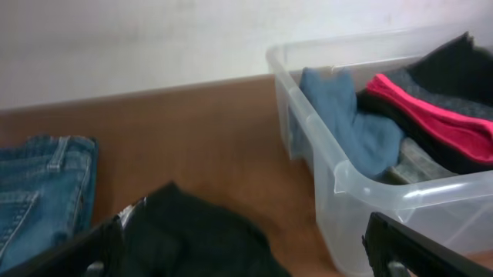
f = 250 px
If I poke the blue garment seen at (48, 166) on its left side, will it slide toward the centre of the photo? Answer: yes
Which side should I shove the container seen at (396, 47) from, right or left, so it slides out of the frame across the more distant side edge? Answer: right
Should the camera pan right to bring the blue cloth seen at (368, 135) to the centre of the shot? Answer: yes
